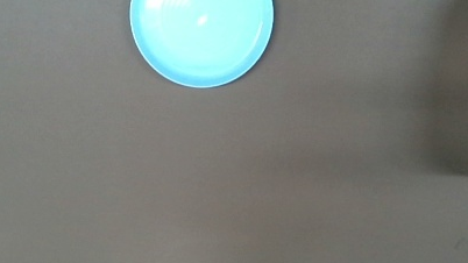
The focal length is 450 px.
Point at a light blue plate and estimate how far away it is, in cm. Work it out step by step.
Location: (201, 4)
Edges: (130, 14), (273, 14)
Size in pixels = 273 - 130 = 143 px
True size ≈ 18.4 cm
Depth = focal length * true size / size in pixels = 450 * 18.4 / 143 = 57.9 cm
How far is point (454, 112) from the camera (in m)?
0.612
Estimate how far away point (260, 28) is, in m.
0.586
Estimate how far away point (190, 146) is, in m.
0.634
